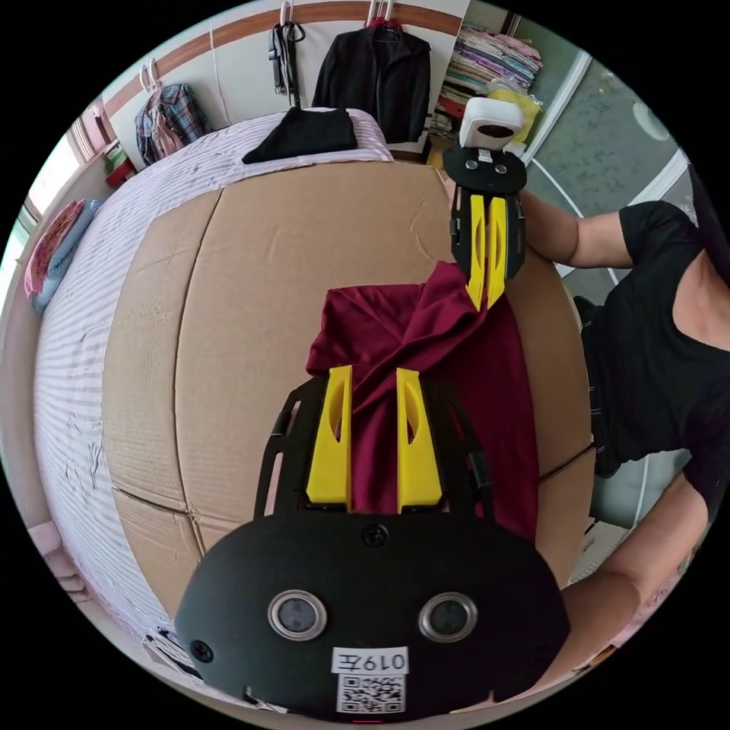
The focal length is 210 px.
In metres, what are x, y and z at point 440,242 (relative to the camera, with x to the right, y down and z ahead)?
(0.164, -0.299, 0.431)

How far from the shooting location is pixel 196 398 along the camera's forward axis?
35.3cm

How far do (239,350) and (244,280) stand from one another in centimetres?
16.1

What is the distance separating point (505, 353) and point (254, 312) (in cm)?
51.3

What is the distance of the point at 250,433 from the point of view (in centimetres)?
34.8

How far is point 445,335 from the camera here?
35.5cm

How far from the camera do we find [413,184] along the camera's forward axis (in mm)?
481

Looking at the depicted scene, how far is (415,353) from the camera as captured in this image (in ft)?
1.174

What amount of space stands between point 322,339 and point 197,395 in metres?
0.292

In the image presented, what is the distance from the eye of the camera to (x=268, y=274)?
40.1 centimetres

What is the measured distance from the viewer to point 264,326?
381 mm

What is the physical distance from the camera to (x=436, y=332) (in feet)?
1.168

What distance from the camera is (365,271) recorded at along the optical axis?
40.9cm

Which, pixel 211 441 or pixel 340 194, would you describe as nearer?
pixel 211 441

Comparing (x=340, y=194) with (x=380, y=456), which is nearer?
(x=380, y=456)

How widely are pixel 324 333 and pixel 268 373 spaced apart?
12.9 cm

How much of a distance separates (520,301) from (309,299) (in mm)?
482

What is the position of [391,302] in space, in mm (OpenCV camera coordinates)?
(39, -125, 377)

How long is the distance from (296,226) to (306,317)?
25.1cm

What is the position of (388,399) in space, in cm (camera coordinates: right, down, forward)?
(3.0, 4.6, 34.6)
